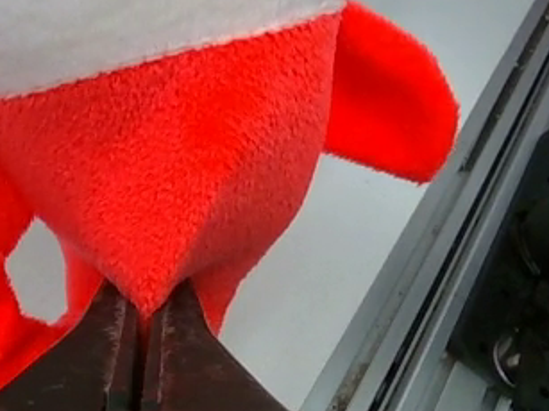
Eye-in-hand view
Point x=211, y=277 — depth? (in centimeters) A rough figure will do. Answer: 13 centimetres
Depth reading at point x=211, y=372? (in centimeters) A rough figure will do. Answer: 9 centimetres
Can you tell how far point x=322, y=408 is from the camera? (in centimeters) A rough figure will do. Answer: 35 centimetres
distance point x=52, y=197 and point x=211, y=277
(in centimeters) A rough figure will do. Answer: 3 centimetres
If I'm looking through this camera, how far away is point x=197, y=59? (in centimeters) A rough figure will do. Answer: 12 centimetres
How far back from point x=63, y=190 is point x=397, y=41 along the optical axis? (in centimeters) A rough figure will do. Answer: 4 centimetres
